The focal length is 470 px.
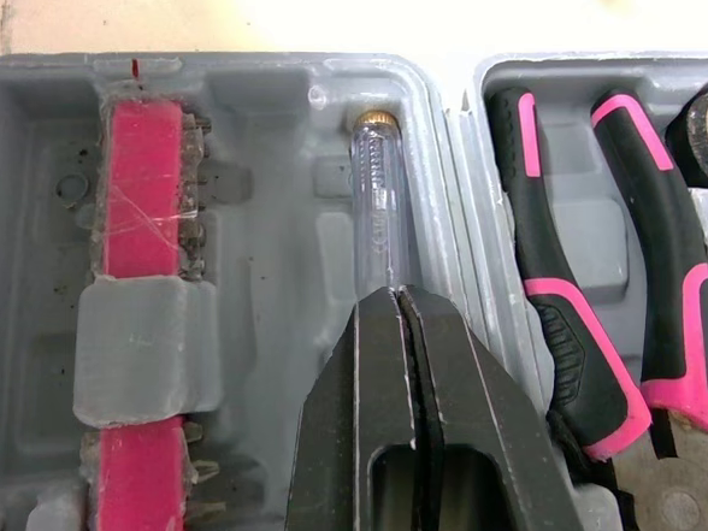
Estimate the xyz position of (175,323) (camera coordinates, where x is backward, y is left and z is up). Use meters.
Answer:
(-0.100, 0.038, -0.012)

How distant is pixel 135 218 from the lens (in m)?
0.11

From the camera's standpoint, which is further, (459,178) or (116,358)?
(459,178)

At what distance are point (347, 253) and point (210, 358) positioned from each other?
42 millimetres

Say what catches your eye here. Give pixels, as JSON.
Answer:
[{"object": "clear-handled screwdriver", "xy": [379, 192]}]

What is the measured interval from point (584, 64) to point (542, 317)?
0.07 metres

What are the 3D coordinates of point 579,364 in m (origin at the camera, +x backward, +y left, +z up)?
(-0.107, -0.051, -0.022)

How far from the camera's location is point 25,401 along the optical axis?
0.338 ft

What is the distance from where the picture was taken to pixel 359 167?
122 mm

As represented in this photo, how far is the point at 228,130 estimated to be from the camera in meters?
0.13

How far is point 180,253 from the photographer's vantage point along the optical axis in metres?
0.11

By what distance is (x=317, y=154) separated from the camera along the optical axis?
0.13m

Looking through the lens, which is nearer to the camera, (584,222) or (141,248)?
(141,248)

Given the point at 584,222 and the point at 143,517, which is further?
the point at 584,222

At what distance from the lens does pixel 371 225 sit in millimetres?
116

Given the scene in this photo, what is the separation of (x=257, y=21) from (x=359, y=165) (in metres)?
0.07

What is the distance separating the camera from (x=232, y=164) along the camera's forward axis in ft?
0.41
